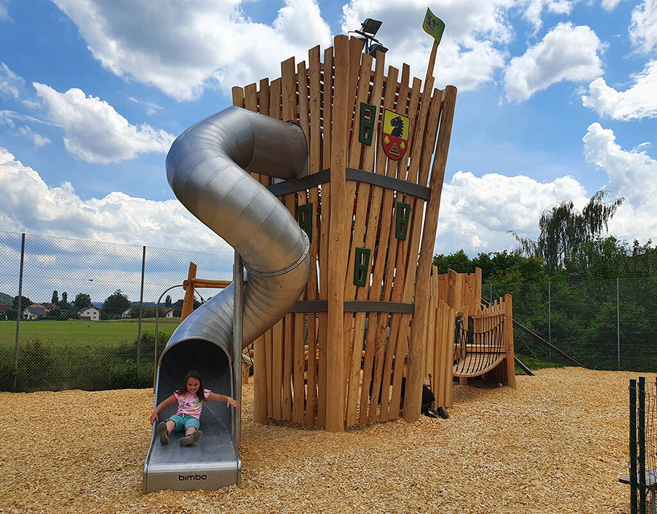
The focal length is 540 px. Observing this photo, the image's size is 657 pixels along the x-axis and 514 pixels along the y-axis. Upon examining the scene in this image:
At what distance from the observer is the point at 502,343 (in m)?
9.85

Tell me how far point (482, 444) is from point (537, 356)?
10688mm

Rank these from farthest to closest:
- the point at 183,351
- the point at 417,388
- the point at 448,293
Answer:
the point at 448,293, the point at 417,388, the point at 183,351

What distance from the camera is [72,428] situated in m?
6.23

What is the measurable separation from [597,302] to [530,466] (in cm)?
1106

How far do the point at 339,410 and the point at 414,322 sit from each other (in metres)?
1.43

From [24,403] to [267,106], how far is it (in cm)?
556

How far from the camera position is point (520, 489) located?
407cm

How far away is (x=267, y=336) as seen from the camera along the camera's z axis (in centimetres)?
646

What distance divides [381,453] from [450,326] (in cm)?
286

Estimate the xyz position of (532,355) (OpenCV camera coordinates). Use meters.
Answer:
(5.80, 2.80, 15.27)

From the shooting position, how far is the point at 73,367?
9.27 meters

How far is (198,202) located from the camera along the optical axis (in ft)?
13.8

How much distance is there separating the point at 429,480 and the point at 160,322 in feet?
24.9

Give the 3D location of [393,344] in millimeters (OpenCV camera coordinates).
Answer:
(777, 1045, 6402)

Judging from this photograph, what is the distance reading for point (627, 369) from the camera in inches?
530

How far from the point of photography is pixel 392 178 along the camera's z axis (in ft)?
20.4

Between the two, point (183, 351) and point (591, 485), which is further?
point (183, 351)

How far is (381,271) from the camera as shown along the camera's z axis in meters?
6.21

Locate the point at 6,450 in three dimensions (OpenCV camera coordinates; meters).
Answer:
(-3.12, 1.87, 5.20)

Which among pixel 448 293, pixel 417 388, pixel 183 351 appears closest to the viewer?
pixel 183 351

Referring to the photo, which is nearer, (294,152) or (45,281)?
(294,152)
